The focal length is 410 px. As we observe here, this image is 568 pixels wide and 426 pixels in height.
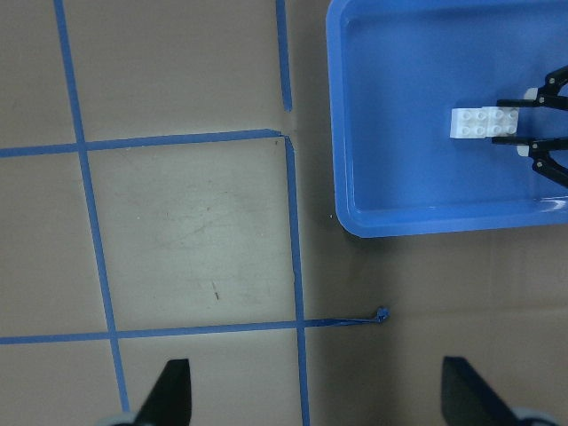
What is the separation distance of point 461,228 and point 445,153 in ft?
0.290

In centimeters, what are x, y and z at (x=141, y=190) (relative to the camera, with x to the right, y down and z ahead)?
(-17.2, -2.9, 48.9)

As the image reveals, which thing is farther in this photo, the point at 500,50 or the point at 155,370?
the point at 155,370

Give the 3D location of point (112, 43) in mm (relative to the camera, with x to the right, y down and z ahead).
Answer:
(-192, -190, 454)

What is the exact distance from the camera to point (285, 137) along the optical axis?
1.555 ft

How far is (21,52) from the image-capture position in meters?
0.457

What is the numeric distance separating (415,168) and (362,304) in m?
0.180

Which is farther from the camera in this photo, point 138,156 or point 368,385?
point 368,385

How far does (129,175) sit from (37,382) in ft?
1.019

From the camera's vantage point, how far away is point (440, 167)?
1.570ft

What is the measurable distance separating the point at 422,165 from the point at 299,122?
15.0 centimetres

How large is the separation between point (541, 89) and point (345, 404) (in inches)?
17.38

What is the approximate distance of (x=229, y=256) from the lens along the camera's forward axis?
0.505m

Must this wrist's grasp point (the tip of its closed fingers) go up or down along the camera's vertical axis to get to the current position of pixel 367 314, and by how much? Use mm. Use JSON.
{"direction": "down", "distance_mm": 69}

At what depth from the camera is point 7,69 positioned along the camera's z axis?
46.1 cm

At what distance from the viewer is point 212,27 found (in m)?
0.450

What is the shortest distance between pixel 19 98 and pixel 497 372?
675 mm

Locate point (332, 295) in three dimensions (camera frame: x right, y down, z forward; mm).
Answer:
(58, 102, 515)

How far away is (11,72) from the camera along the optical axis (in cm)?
46.1

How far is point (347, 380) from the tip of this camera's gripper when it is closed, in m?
0.417

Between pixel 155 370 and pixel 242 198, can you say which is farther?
pixel 155 370

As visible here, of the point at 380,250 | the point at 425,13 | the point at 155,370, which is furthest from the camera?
the point at 155,370

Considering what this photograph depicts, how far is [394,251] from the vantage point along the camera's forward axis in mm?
502

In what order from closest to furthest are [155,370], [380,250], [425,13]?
[425,13] → [380,250] → [155,370]

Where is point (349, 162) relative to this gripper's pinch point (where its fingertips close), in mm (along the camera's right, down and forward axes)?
(60, -117, 313)

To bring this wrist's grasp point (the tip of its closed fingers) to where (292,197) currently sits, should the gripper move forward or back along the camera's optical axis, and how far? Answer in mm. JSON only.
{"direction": "forward", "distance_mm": 329}

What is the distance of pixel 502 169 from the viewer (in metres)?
0.478
